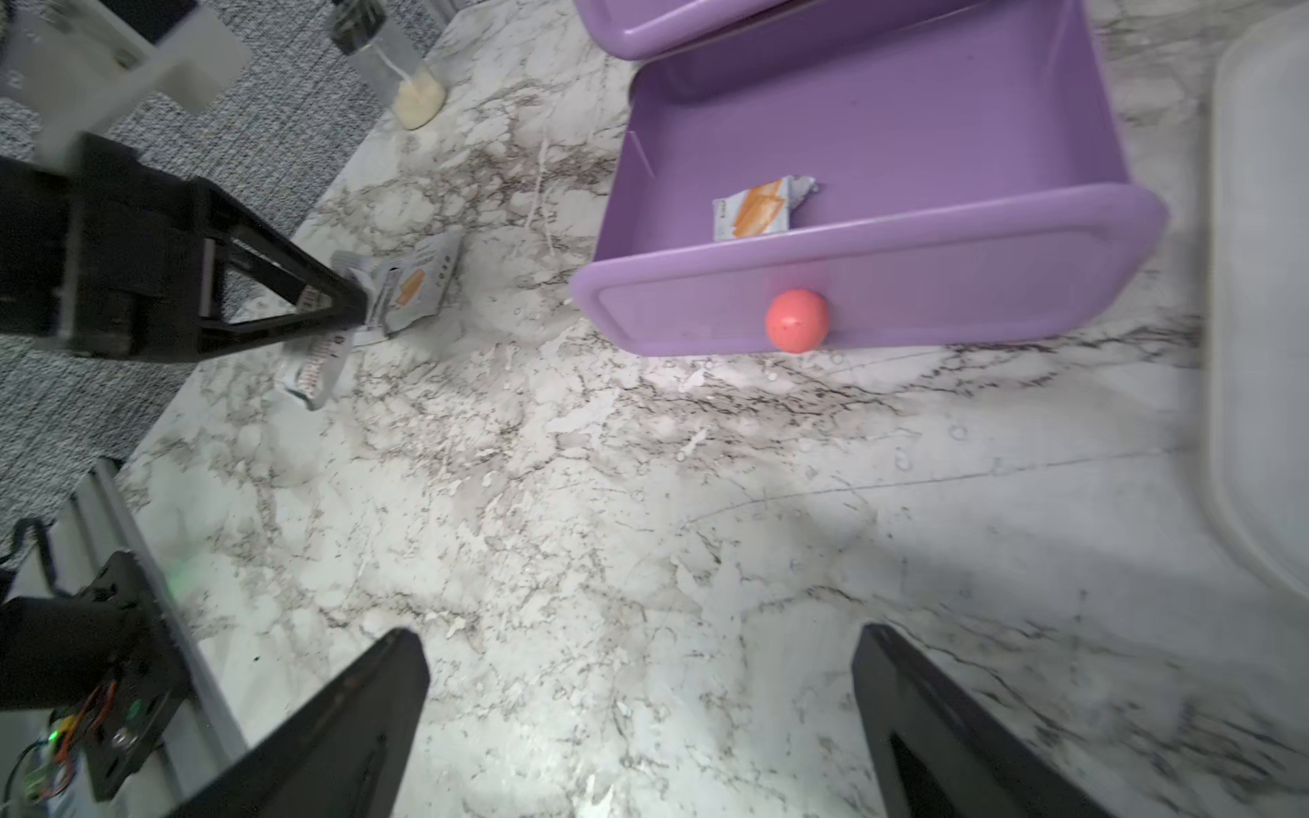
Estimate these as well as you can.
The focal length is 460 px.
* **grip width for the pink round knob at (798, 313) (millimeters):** 23
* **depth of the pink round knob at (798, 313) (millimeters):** 175
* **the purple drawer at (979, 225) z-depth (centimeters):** 13.5
